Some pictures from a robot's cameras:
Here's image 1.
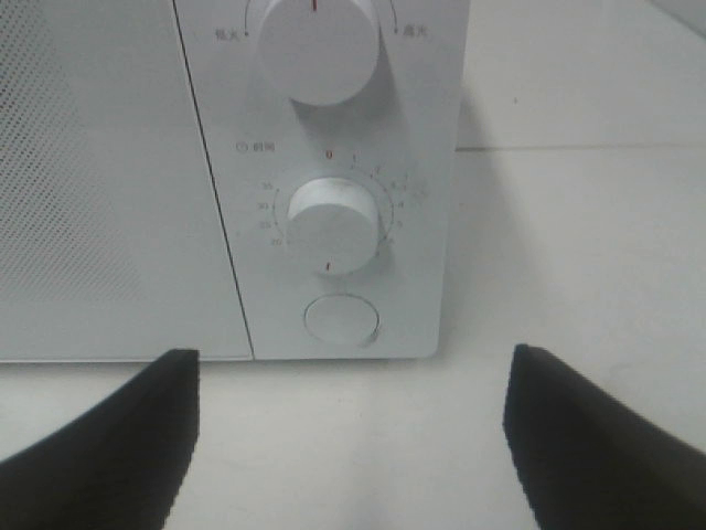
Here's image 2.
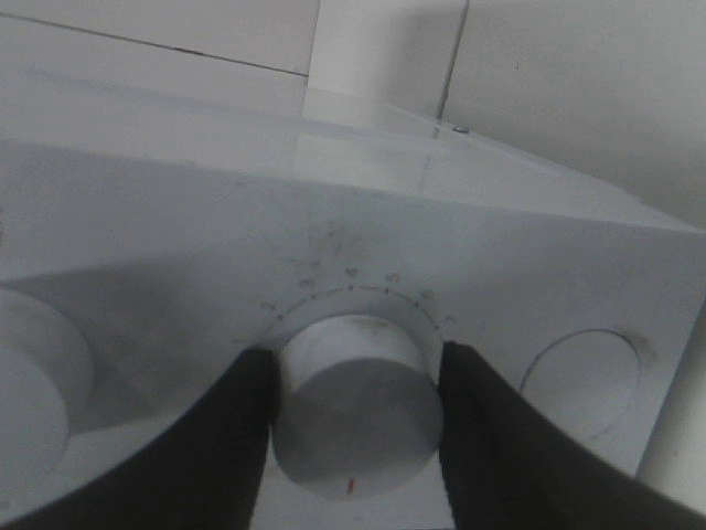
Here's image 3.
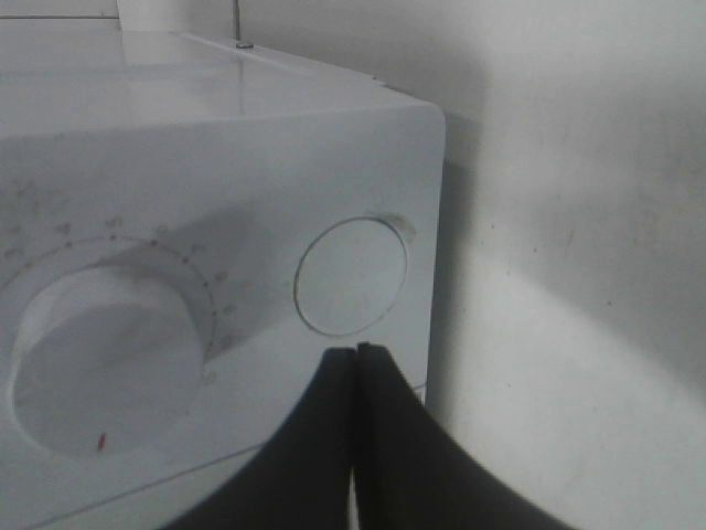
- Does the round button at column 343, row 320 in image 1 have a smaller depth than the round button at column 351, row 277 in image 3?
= No
